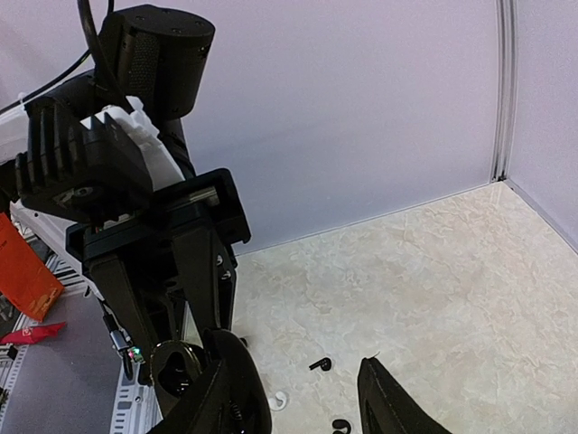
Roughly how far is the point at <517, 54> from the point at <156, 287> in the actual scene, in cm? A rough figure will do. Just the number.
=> 70
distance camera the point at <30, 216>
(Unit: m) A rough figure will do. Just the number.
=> 0.30
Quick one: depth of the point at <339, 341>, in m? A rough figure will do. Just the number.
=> 0.41
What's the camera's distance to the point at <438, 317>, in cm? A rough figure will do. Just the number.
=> 39
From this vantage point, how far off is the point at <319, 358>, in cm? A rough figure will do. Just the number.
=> 39
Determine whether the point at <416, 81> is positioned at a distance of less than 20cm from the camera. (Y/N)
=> N
